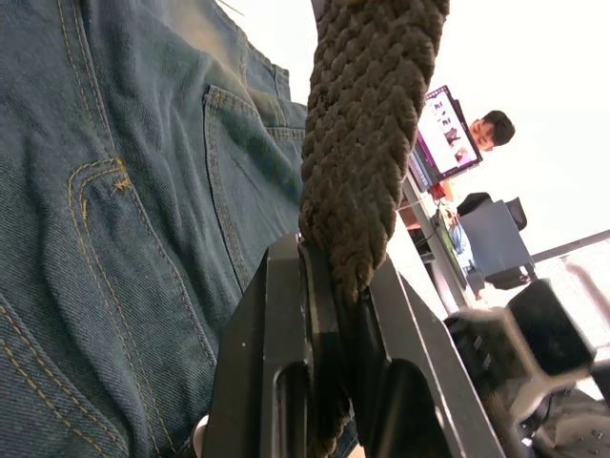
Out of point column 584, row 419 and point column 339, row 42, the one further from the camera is point column 584, row 419.
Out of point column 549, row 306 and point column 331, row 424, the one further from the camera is point column 549, row 306.
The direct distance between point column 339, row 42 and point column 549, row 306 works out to 16.9 centimetres.
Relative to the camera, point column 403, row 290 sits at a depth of 6.6 centimetres.
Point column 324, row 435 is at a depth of 6.6 centimetres.
